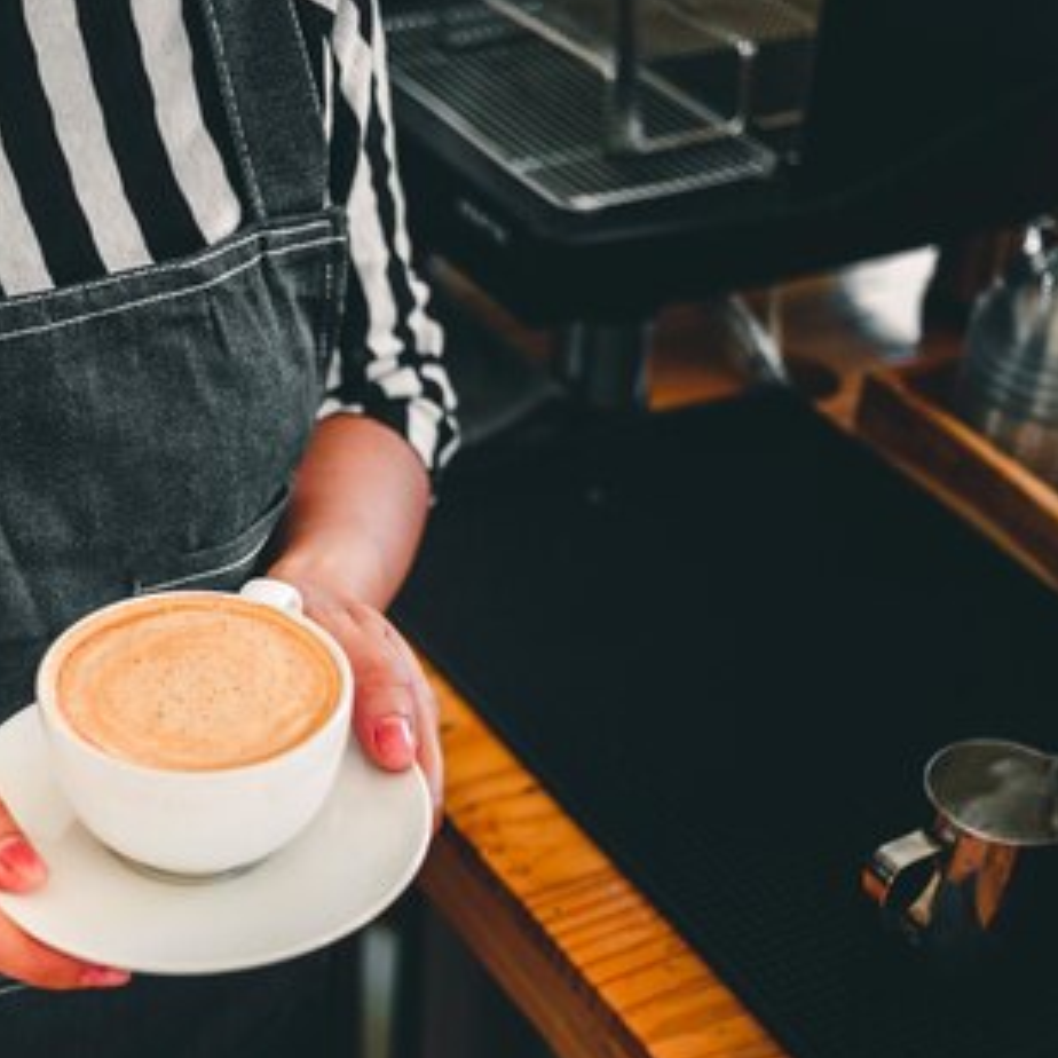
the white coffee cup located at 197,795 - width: 0.097 metres.
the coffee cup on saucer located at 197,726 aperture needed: 0.105 metres.
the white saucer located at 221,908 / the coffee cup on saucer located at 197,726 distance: 0.063 metres.
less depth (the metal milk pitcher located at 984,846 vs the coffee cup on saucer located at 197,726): The coffee cup on saucer.
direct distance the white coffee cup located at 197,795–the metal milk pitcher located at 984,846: 0.362 metres.
